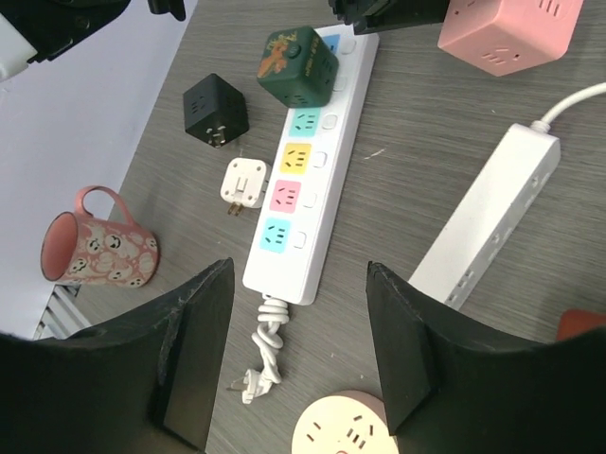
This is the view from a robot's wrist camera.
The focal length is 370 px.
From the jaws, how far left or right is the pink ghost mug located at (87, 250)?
left: 25.6 cm

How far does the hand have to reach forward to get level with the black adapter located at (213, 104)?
about 31.2 cm

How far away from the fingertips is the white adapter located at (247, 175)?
about 31.2 cm

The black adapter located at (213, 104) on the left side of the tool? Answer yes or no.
yes

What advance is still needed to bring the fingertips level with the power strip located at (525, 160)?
about 11.7 cm

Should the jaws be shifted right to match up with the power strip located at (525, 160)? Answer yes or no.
yes

